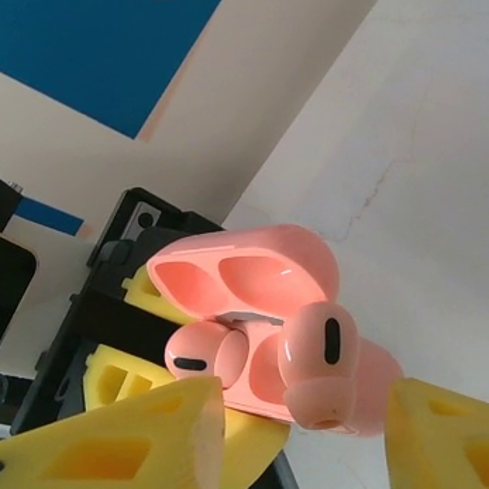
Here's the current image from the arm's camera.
**How much is the width of the earbud @ (320, 338)? Report lengths in mm.**
14 mm

**Need the earbud @ (320, 338)'s length. Report lengths in mm.**
22 mm

**Give me the range from the camera to the earbud @ (320, 338). Report lengths in mm.**
97 mm

